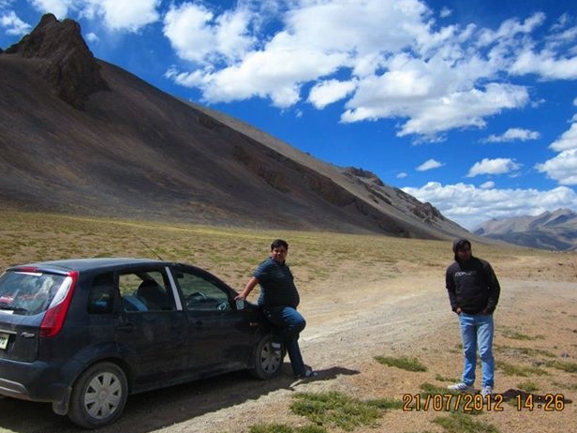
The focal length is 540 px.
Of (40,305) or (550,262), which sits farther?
(550,262)

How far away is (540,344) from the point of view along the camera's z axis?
34.1 ft

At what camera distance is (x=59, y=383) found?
528 cm

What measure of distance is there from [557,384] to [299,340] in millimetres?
4544

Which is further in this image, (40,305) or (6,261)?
(6,261)

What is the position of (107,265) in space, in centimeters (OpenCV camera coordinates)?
(-213, 58, 623)

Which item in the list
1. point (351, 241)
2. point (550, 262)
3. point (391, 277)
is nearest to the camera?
point (391, 277)

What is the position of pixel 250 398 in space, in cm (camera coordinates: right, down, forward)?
(-48, 231, 674)

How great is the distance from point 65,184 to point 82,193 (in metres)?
2.97

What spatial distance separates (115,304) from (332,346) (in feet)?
16.3

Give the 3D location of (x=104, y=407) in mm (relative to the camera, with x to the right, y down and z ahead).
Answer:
(-1973, 2044, 5661)

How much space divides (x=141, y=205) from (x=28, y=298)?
6569 centimetres

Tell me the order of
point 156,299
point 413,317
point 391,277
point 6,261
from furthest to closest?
point 391,277 > point 6,261 > point 413,317 > point 156,299

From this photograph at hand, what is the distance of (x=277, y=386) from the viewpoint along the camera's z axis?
7330mm

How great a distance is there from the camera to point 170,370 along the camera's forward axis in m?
6.32

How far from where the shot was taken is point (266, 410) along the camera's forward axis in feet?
20.0

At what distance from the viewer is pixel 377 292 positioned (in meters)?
19.9

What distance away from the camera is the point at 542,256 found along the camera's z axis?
57526mm

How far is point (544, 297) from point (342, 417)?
15456 mm

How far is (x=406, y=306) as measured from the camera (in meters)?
16.1

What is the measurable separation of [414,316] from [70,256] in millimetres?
13479

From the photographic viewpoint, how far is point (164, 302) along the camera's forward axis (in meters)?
6.55
